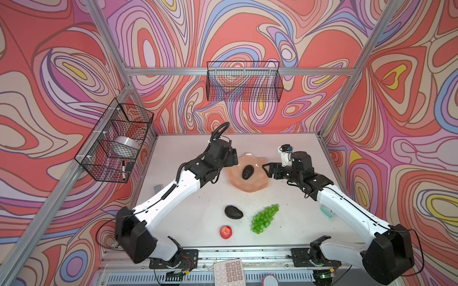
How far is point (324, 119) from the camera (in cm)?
120.8
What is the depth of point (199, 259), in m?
0.758
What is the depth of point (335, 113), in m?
1.128
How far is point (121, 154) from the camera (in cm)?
74.9
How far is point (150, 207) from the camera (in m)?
0.435
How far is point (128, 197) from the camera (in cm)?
96.2
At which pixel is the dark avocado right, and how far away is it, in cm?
(232, 212), 83.0 cm
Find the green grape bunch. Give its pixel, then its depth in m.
(260, 222), 0.813 m
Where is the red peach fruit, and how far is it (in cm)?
(226, 231), 78.2 cm
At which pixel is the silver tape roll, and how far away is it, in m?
(125, 140), 0.757 m
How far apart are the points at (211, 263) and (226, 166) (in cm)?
42.0
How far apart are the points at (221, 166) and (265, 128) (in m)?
0.723
